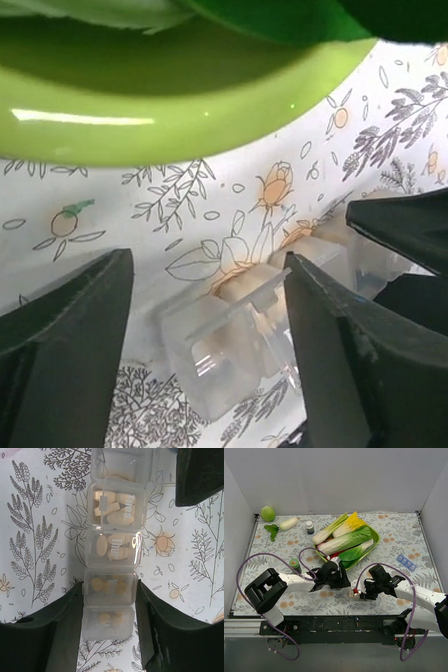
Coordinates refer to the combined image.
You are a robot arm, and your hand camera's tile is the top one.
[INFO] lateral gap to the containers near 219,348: 0.005 metres to the right
